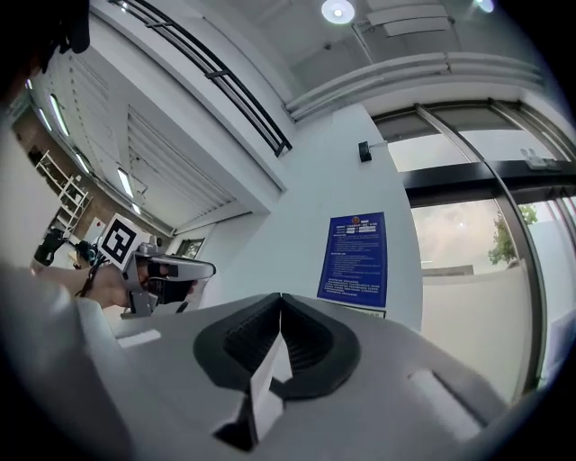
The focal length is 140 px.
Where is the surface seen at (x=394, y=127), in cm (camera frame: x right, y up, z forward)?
(180.4, 169.9, 162.2)

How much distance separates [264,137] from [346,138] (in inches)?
40.91

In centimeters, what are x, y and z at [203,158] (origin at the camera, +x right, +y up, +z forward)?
(-64.6, 54.2, 88.9)

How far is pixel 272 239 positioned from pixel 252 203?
1.411 ft

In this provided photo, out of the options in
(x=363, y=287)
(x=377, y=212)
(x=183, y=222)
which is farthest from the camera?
(x=183, y=222)

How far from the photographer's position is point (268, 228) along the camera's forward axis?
1155mm

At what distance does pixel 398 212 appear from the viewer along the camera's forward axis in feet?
1.886

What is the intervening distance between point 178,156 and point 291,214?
148.3cm

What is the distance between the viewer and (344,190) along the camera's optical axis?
870 millimetres

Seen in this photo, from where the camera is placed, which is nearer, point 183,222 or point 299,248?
point 299,248

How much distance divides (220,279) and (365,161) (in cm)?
162.1

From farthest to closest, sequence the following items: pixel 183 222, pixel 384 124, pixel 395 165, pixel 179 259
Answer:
1. pixel 183 222
2. pixel 384 124
3. pixel 395 165
4. pixel 179 259

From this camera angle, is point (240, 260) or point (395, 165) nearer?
point (395, 165)

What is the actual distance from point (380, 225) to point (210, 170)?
1270 millimetres

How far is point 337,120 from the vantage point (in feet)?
5.475

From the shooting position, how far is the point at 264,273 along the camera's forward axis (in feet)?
2.946

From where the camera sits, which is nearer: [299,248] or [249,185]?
[299,248]

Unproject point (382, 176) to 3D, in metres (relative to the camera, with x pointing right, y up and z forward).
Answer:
(0.606, 0.325, 0.733)

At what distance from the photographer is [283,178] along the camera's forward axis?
1306 mm

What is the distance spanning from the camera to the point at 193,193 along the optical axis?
1.873 metres

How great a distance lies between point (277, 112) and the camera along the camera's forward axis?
205.2cm

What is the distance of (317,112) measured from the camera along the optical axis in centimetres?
218.8

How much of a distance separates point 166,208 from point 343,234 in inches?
161.54
